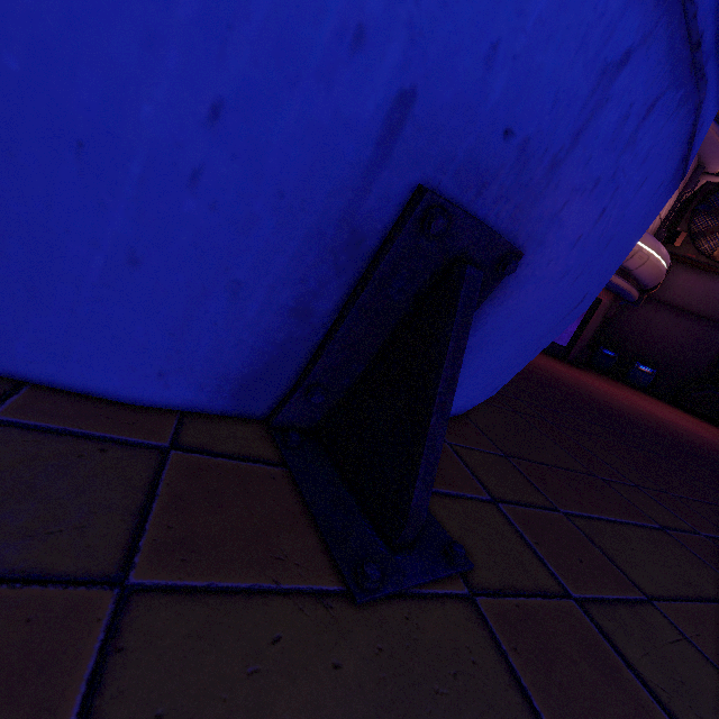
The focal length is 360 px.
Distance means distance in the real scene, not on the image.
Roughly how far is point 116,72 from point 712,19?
171cm

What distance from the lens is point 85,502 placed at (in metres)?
0.82

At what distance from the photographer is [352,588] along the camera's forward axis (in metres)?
0.88

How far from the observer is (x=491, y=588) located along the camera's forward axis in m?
1.09

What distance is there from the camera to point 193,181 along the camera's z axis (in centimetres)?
78

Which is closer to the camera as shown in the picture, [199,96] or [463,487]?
[199,96]

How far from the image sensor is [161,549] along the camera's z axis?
793mm

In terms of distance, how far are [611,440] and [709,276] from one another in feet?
61.3

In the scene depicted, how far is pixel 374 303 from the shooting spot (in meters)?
1.08

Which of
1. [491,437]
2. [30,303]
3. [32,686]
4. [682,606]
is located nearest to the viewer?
[32,686]

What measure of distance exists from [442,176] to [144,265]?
2.57 ft

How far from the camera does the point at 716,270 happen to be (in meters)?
15.6

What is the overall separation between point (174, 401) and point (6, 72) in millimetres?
885

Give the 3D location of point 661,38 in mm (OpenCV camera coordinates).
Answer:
(864, -919, 1030)

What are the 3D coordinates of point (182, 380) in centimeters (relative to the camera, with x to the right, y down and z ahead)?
(-57, 7, 115)

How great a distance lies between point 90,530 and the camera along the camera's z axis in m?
0.77

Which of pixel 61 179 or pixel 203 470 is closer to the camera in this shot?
pixel 61 179

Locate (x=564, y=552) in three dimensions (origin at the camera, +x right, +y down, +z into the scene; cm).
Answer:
(82, 77, 144)

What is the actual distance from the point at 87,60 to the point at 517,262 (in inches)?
44.8

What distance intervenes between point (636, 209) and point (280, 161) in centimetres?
161

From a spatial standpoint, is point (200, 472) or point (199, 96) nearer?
point (199, 96)

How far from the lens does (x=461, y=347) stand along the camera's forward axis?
1.04 m

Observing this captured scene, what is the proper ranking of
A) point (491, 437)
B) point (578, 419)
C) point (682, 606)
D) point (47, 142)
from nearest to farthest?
point (47, 142) < point (682, 606) < point (491, 437) < point (578, 419)
